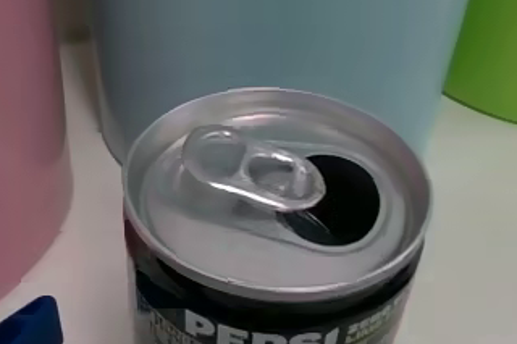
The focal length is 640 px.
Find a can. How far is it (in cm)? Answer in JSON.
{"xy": [272, 276], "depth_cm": 9.3}
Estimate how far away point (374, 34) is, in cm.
20.6
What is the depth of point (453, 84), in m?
0.32
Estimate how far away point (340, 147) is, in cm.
12.0
